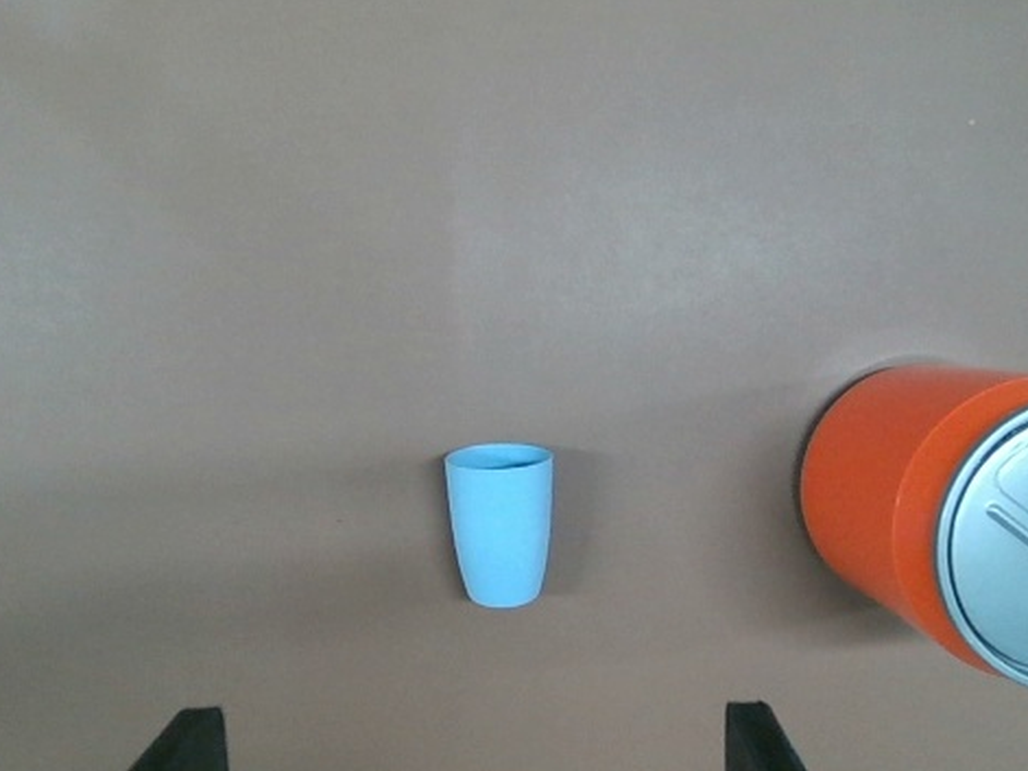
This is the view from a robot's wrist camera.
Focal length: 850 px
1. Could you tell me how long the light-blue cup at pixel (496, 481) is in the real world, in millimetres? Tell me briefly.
The longest measurement of the light-blue cup at pixel (496, 481) is around 121 mm.
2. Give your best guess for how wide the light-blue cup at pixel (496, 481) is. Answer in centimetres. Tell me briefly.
Edge to edge, the light-blue cup at pixel (496, 481) spans 6.9 cm.
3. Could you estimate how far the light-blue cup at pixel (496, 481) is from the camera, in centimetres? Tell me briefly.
Looking through the camera, the light-blue cup at pixel (496, 481) is about 58.7 cm away.
